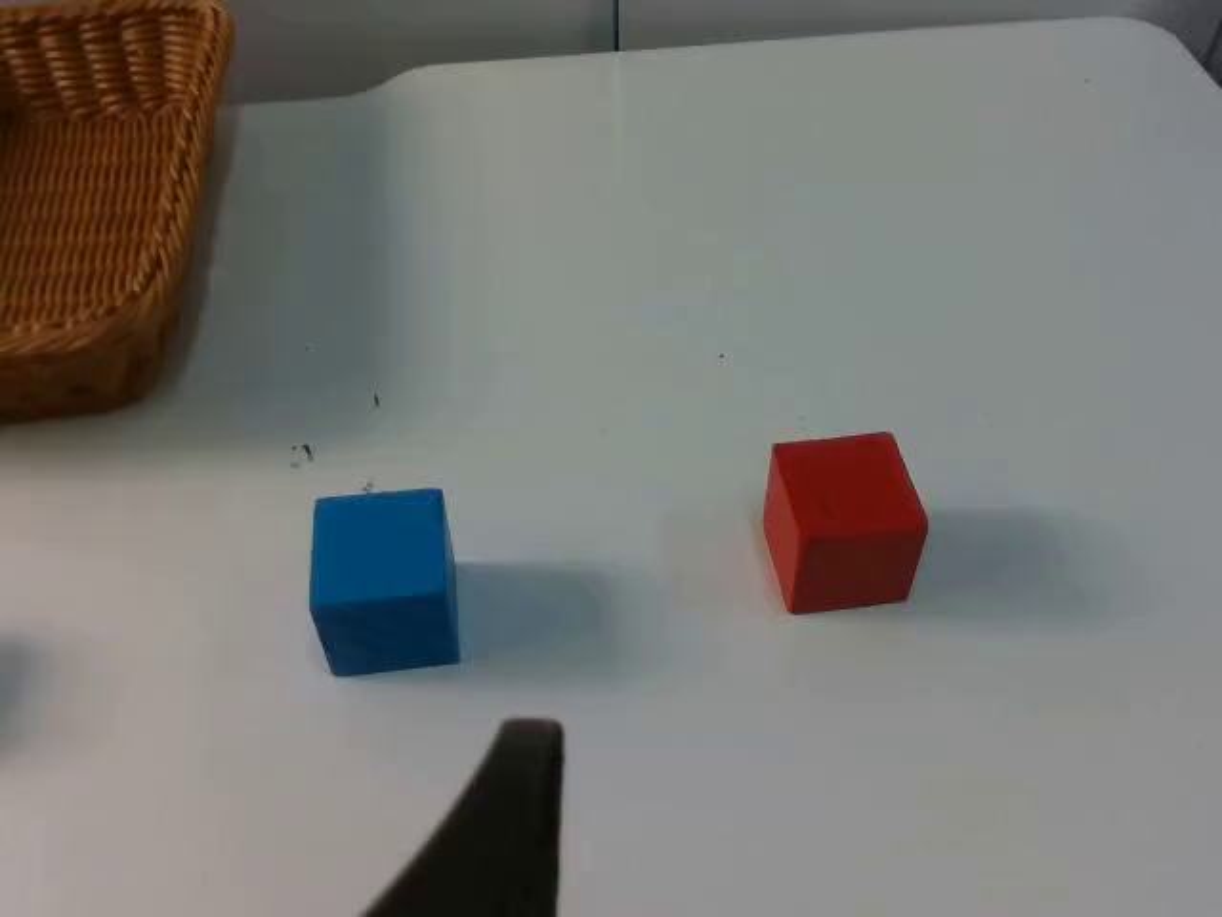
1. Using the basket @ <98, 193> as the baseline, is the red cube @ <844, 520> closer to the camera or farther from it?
closer
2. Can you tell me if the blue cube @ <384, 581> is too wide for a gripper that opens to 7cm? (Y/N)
N
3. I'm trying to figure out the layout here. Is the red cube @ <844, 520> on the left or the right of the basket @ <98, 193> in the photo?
right
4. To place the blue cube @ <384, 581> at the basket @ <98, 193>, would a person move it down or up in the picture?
up
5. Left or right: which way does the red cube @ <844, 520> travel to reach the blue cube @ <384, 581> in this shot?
left
